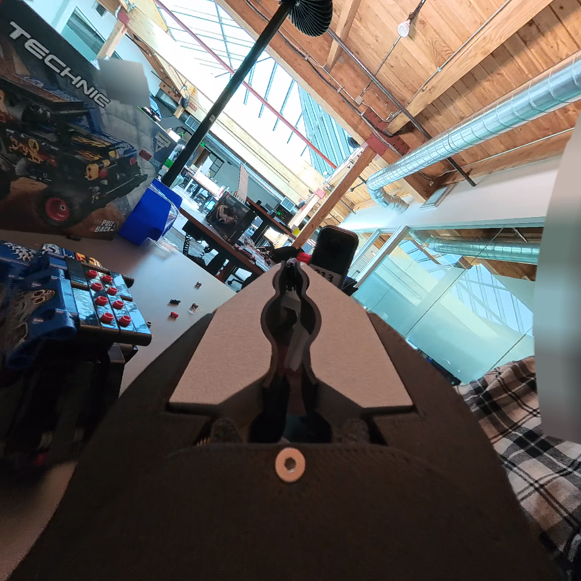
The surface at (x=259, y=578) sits 3.7 cm from the camera.
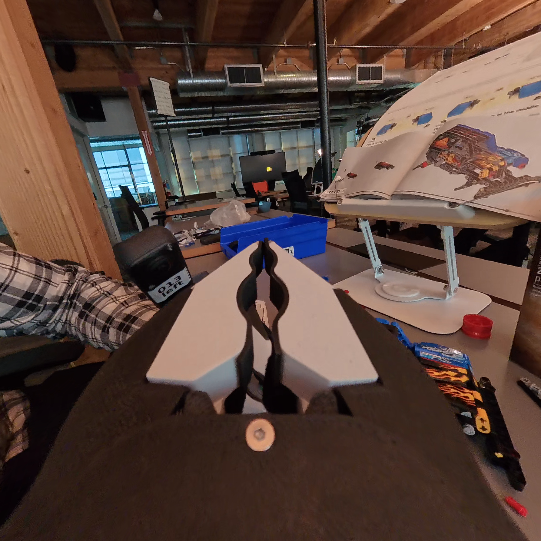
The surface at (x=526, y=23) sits 437.9 cm from the camera.
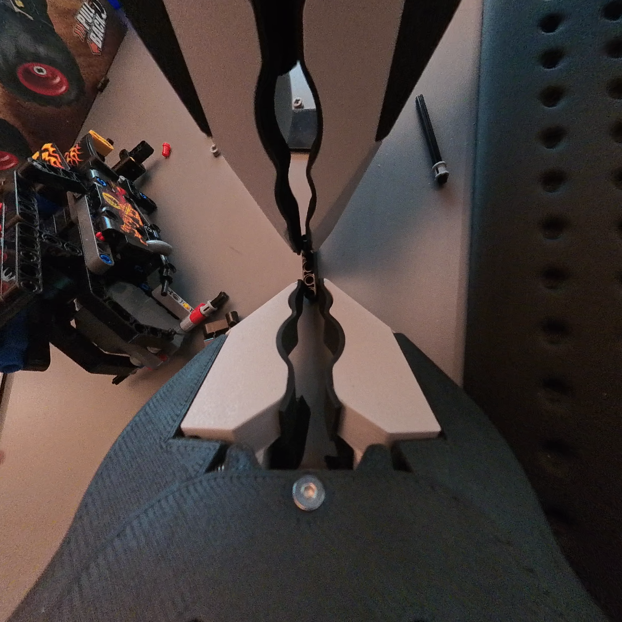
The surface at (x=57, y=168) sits 13.4 cm from the camera.
